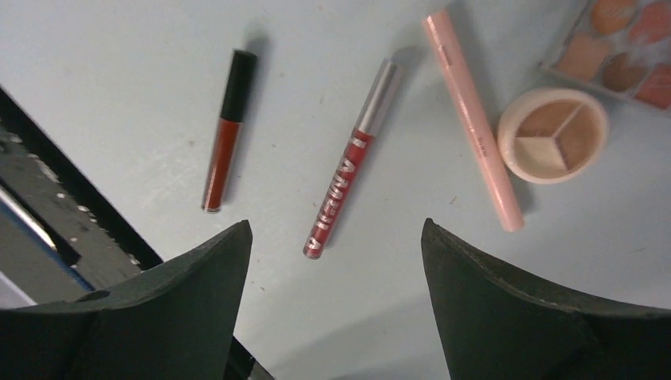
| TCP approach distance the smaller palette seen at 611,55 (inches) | 2.8 |
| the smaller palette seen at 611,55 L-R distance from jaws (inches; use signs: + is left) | -5.3 |
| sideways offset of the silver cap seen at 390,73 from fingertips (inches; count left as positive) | -1.1 |
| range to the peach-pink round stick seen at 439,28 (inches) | 6.5 |
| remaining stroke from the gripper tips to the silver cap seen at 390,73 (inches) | 3.0 |
